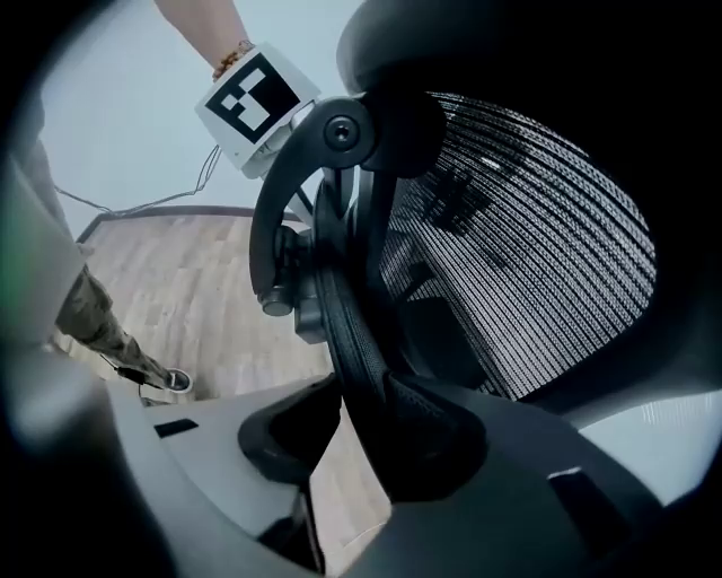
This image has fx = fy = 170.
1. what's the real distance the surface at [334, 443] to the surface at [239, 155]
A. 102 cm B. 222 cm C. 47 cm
A
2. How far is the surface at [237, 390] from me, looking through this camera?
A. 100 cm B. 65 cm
B
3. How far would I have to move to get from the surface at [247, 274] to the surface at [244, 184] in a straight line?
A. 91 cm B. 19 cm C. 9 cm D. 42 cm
A
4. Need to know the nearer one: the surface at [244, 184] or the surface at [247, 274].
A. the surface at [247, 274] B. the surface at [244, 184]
A
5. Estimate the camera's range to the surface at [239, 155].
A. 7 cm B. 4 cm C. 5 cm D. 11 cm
D
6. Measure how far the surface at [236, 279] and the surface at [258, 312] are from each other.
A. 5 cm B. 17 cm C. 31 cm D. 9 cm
C
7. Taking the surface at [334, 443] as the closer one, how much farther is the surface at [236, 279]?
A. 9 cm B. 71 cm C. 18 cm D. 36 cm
D
